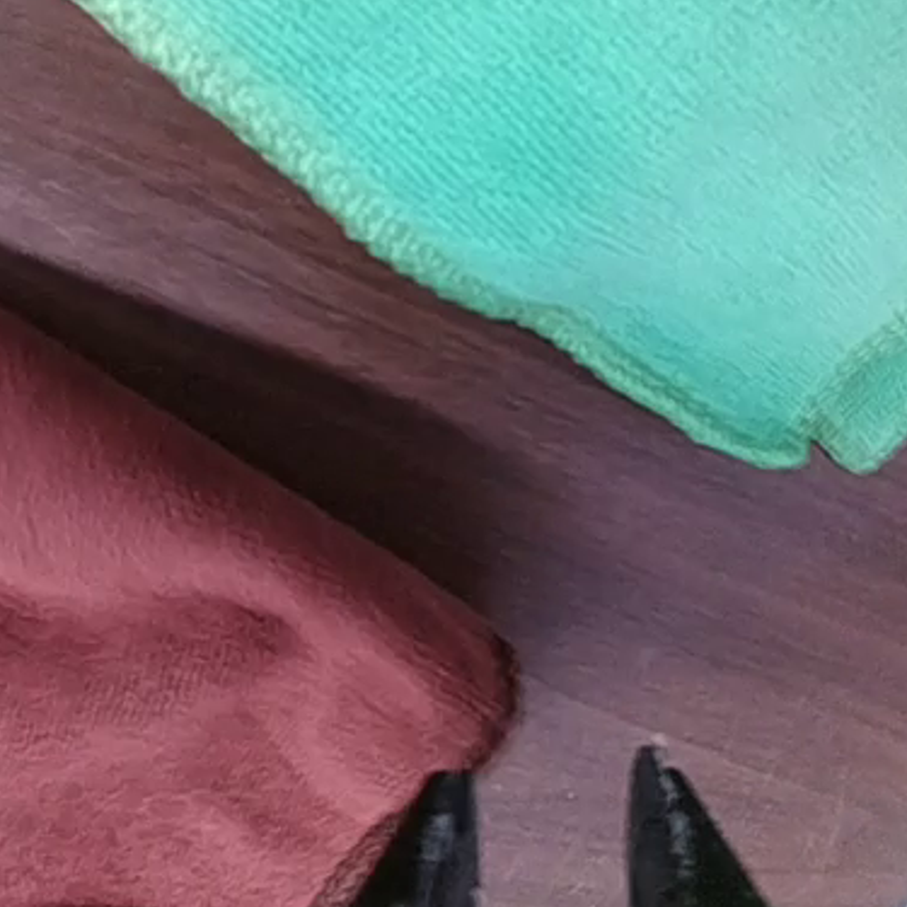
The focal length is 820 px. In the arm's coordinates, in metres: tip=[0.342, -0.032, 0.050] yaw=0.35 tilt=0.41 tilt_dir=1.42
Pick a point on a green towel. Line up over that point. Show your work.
Green towel: at (767, 95)
Spot straight below the gripper: (509, 689)
Error right in the image ~ 0.019 m
Error up in the image ~ 0.082 m
Image right, in the arm's axes = (cos(yaw), sin(yaw)) = (cos(0.35), sin(0.35)) = (0.939, 0.343)
Image up, in the arm's axes = (-sin(yaw), cos(yaw)) = (-0.343, 0.939)
Move = error right * image right + error up * image up = 0.019 * (0.939, 0.343) + 0.082 * (-0.343, 0.939) = (-0.010, 0.084) m
Goal = tip + move = (0.342, -0.032) + (-0.010, 0.084) = (0.332, 0.052) m
Distance to move = sqrt((-0.010)**2 + 0.084**2) = 0.085 m
Lined up before the move (within 0.02 m)? 0.085 >= 0.02, so no
